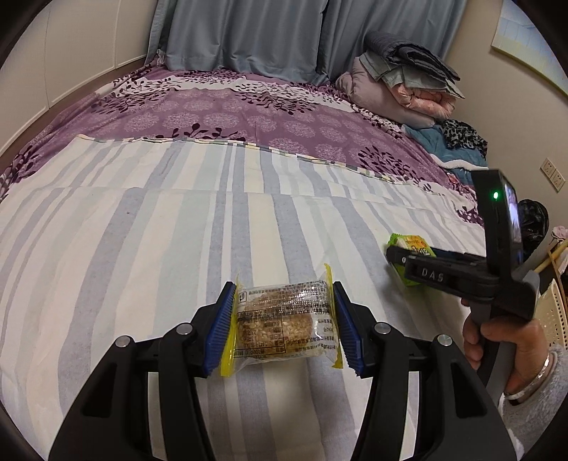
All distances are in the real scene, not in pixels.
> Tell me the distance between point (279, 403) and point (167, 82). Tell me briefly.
I'd say 1065mm.
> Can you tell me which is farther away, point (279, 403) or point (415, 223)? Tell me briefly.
point (415, 223)
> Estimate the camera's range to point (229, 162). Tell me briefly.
Looks like 385mm.
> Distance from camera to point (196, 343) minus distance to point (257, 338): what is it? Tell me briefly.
Depth difference is -33mm.
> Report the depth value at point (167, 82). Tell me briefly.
It's roughly 678mm from the lens.
